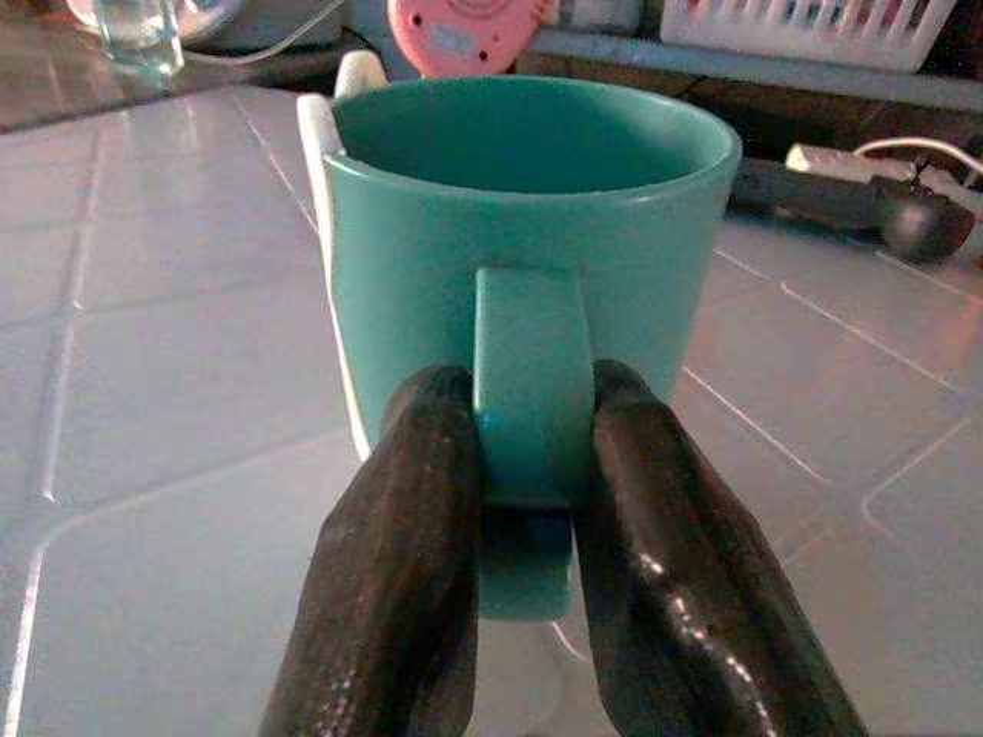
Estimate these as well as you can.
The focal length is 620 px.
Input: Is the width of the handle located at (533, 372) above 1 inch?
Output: no
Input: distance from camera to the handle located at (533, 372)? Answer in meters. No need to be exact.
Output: approximately 0.08 meters
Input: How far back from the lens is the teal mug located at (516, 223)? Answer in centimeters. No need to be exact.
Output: approximately 9 centimeters
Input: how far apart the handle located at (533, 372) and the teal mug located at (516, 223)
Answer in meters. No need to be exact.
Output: approximately 0.02 meters
